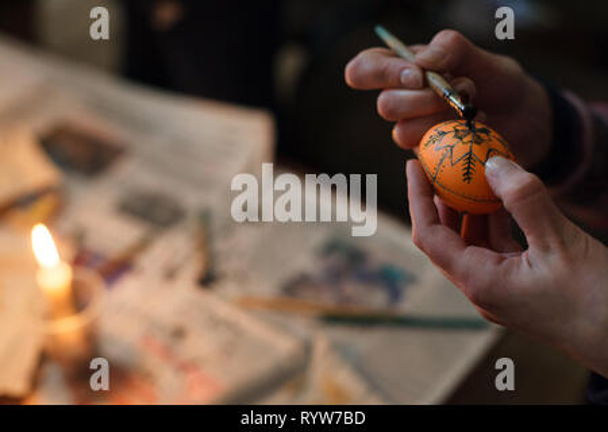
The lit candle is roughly 2 cm across.
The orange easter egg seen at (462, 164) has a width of 5 cm.
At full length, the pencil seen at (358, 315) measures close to 18 cm.
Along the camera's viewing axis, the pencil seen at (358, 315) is 66 cm out.
